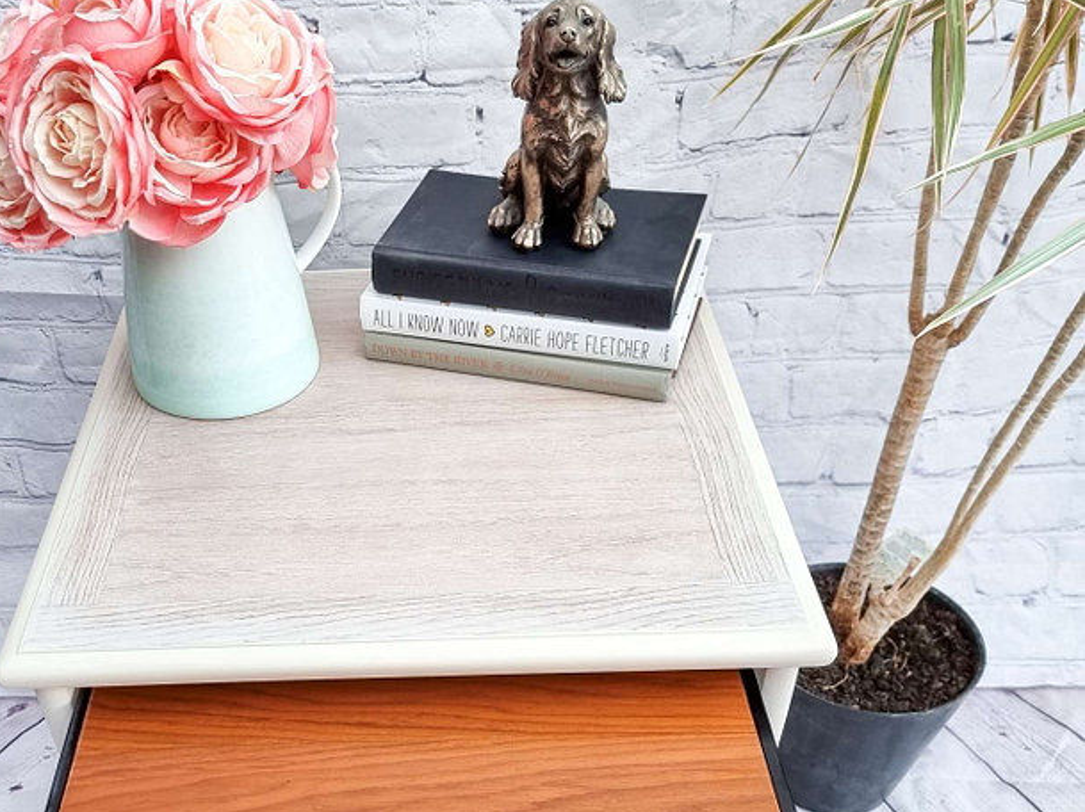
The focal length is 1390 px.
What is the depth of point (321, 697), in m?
0.855
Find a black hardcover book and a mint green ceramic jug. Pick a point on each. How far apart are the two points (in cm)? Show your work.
Black hardcover book: pixel (546, 271), depth ≈ 93.8 cm
Mint green ceramic jug: pixel (225, 312), depth ≈ 91.5 cm
Gap across the image ≈ 21.4 cm
Depth gap = 93.8 - 91.5 = 2.3 cm
Distance = √(gap across the image² + depth gap²) = √(21.4² + 2.3²) = 21.5 cm
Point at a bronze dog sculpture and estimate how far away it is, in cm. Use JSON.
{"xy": [562, 125], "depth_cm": 92.5}
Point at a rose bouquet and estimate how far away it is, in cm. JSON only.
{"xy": [143, 109], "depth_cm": 81.4}
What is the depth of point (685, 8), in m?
1.069
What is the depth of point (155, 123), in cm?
82.5
